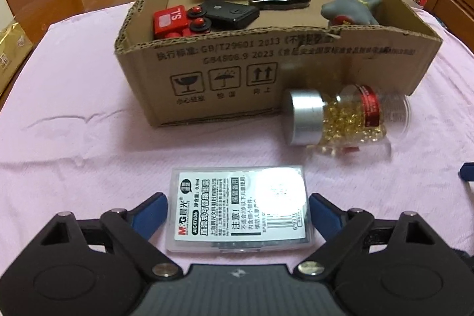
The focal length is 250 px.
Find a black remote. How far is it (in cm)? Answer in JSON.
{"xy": [231, 13], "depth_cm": 22.4}
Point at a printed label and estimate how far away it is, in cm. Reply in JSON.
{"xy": [239, 209], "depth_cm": 13.9}
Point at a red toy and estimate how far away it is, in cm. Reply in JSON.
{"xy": [171, 21], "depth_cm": 19.2}
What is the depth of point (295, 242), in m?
0.129
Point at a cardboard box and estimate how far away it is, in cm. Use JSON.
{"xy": [307, 71], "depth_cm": 15.8}
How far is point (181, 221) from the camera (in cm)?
13.5
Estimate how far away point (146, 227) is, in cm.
11.4
